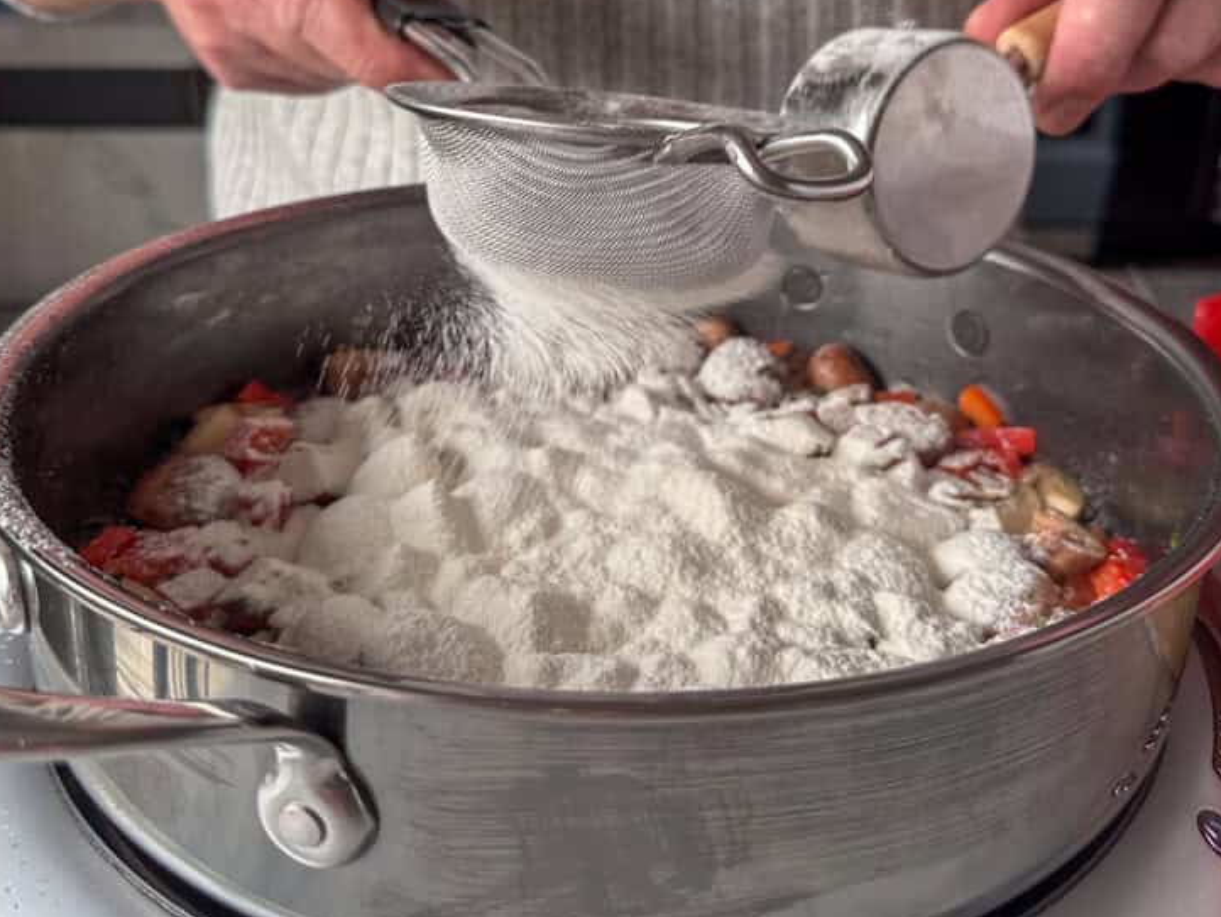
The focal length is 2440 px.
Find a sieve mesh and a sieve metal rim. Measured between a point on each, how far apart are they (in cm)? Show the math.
Sieve mesh: at (591, 212), depth: about 65.0 cm
Sieve metal rim: at (560, 129), depth: about 61.9 cm
Gap across the image: about 2.1 cm
Depth gap = 65.0 - 61.9 = 3.1 cm
Total distance = sqrt(gap across the image^2 + depth gap^2) = sqrt(2.1^2 + 3.1^2) = 3.7 cm
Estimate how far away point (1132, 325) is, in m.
0.648
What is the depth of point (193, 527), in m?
0.630
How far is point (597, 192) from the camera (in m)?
0.644
